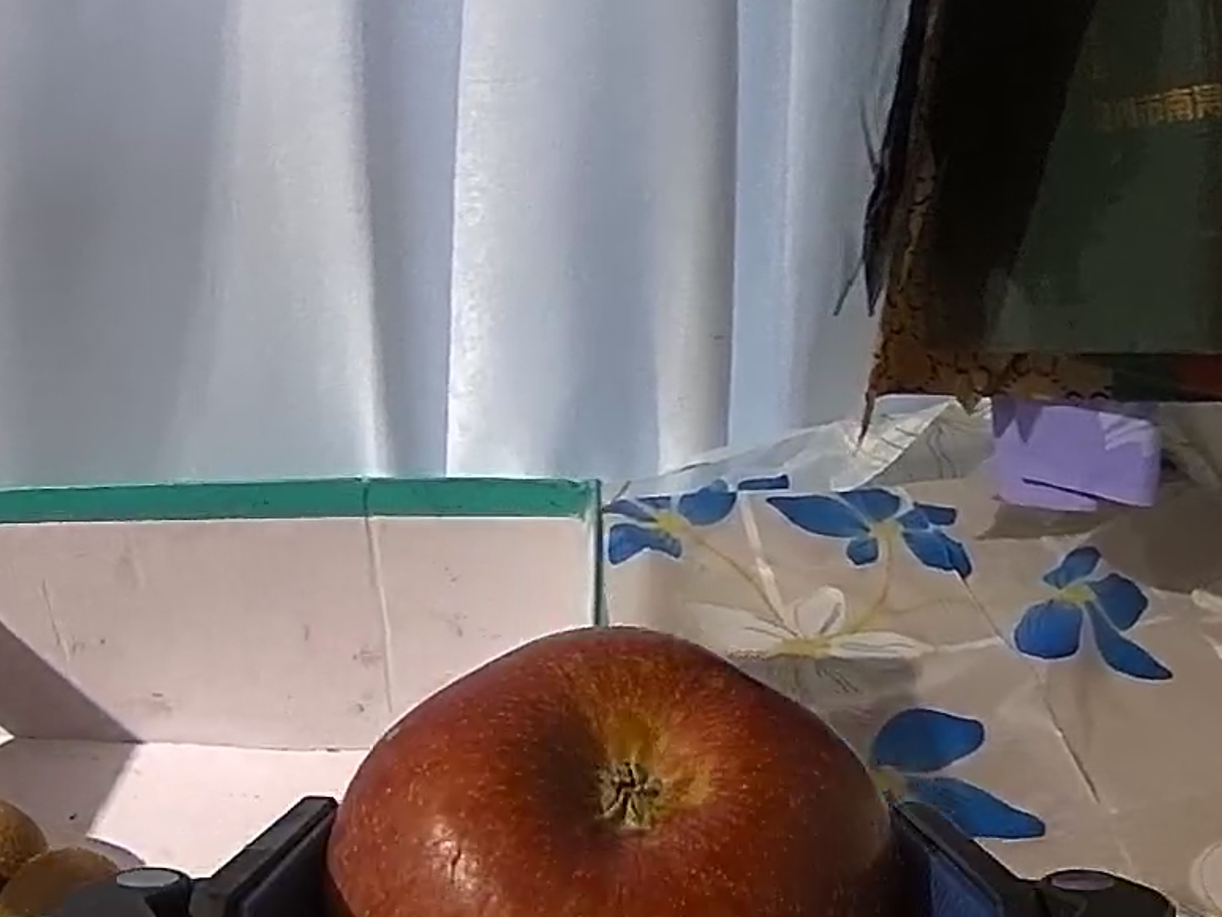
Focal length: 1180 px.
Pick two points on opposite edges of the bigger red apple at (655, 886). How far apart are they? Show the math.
Real size ≈ 5.6 cm
Edge pixels: (329, 896), (895, 879)
Size in the image = √((895 - 329)² + (896 - 879)²) = 566 px
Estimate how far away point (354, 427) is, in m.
0.598
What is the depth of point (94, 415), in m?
0.550
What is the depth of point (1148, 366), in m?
0.399
